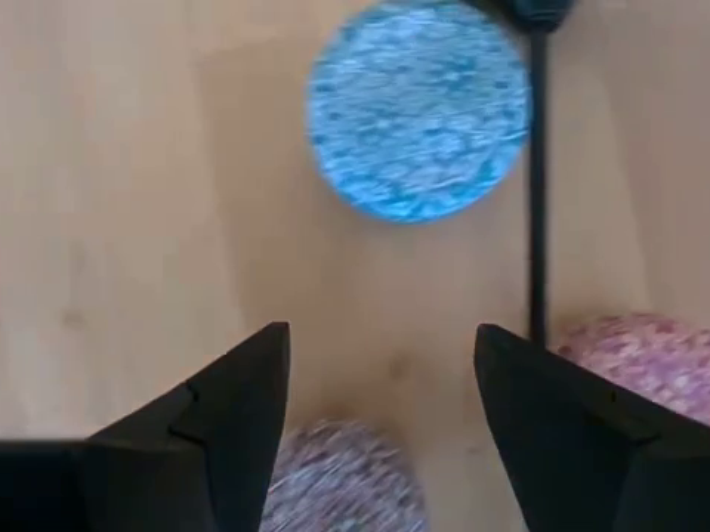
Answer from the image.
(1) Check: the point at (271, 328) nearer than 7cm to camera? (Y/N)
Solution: N.
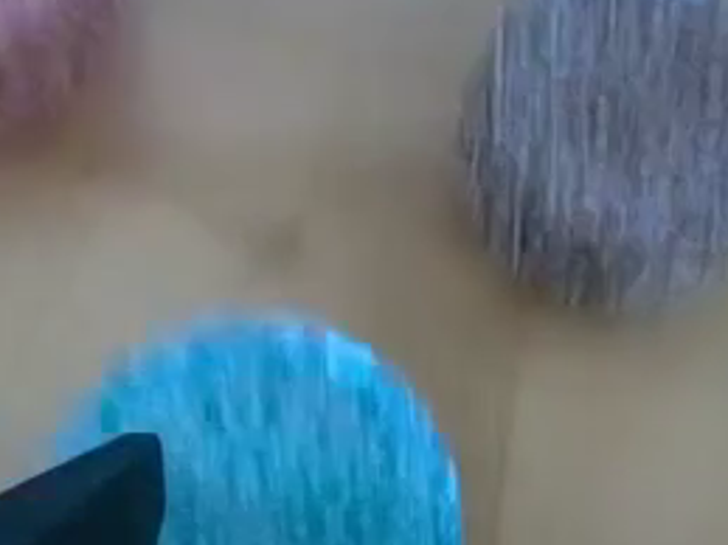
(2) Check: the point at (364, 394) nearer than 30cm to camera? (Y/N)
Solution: Y.
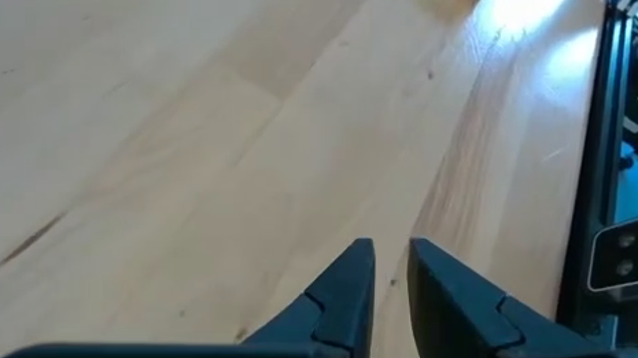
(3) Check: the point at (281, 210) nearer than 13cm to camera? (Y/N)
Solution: N.
